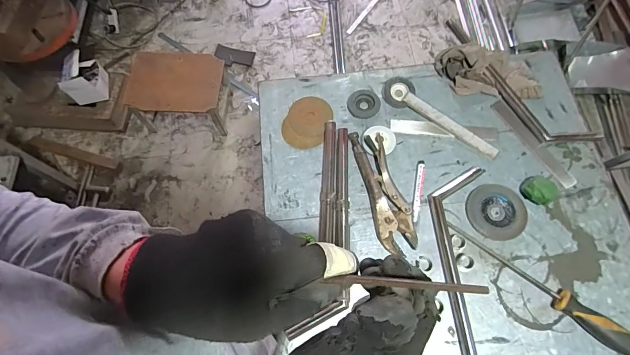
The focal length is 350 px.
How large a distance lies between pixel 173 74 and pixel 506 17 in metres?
1.76

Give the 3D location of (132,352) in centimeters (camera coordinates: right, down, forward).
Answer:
(-13.1, 12.5, 24.9)

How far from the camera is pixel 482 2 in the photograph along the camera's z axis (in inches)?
76.67

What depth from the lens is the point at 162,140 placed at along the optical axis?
164.8 centimetres

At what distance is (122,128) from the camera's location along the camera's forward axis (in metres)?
1.66

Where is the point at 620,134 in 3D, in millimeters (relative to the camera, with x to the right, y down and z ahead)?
(1520, -214, 1726)

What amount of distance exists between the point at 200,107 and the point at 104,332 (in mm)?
1296

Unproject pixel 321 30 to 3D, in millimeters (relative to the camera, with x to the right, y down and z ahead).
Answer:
(35, -808, 1903)

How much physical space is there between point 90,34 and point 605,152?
8.914 feet

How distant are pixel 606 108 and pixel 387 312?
2.07 metres

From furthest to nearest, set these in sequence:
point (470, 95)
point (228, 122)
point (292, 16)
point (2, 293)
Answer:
1. point (292, 16)
2. point (228, 122)
3. point (470, 95)
4. point (2, 293)

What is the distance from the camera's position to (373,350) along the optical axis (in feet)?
0.80

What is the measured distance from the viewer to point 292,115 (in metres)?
0.66

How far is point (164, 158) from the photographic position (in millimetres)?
1614

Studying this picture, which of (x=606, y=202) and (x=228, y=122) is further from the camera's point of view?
(x=228, y=122)

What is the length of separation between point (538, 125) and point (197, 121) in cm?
144.7

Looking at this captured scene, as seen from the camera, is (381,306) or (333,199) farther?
(333,199)

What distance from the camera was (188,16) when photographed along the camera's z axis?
1.95 metres

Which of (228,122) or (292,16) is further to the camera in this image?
(292,16)

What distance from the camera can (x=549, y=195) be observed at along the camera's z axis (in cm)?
55.7

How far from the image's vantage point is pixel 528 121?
642 millimetres

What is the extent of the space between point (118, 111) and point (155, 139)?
7.72 inches

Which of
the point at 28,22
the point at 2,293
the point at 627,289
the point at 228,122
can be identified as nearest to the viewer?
the point at 2,293
